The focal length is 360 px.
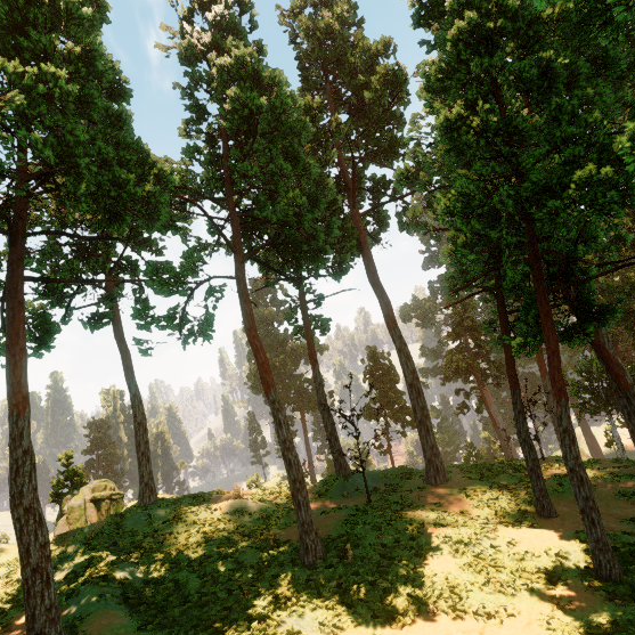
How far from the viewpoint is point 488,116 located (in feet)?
37.0

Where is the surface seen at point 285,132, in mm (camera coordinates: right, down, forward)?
(-1667, -9639, 19363)

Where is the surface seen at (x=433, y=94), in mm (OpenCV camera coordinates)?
(4437, -8509, 14117)

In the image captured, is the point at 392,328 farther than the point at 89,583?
Yes

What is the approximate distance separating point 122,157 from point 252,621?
18069 mm

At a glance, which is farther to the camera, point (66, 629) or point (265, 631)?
point (66, 629)

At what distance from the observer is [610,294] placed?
111 ft

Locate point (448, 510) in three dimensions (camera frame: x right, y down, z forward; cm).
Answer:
(711, 1047, 1946)

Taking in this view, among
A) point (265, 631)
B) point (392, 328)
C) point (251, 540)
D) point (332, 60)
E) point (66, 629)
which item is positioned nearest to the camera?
point (265, 631)

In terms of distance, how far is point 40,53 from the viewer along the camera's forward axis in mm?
13236

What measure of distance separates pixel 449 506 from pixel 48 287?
2252 cm

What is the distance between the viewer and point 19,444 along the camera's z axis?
1193 centimetres

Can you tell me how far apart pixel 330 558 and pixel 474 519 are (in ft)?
24.5

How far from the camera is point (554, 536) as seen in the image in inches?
580

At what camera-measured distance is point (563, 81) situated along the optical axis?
12113 millimetres

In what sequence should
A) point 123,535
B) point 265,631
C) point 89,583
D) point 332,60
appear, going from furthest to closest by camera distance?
1. point 332,60
2. point 123,535
3. point 89,583
4. point 265,631

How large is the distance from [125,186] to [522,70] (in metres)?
14.3

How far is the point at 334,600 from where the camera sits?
13.2m

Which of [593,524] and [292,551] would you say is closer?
[593,524]

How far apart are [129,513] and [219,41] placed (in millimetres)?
26450

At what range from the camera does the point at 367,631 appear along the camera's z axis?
11.6 m

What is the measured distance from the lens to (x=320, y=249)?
19559mm

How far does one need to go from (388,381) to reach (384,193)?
31013 mm
